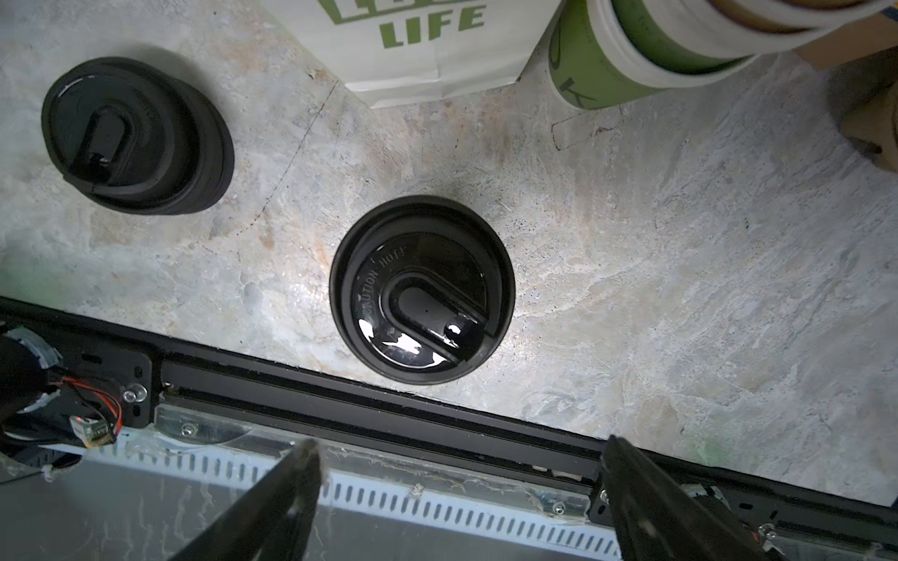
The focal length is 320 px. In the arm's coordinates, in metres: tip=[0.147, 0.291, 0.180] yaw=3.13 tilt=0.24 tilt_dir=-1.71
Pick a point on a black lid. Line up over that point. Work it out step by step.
Black lid: pixel (422, 289)
Going straight down, the gripper lands at: (455, 365)
Gap right in the image ≈ -0.014 m
Gap up in the image ≈ 0.035 m
Image right, in the arm's axes = (cos(yaw), sin(yaw)) = (cos(3.13), sin(3.13)) = (-1.000, 0.012)
Image up, in the arm's axes = (-sin(yaw), cos(yaw)) = (-0.012, -1.000)
Move = gap right · image right + gap up · image up = -0.014 · (-1.000, 0.012) + 0.035 · (-0.012, -1.000) = (0.014, -0.035) m
Target = tip + move = (0.147, 0.291) + (0.014, -0.035) = (0.161, 0.256) m
Length of the move = √(0.014² + (-0.035)²) = 0.038 m
Lined up before the move (within 0.02 m)? 0.038 ≥ 0.02, so no
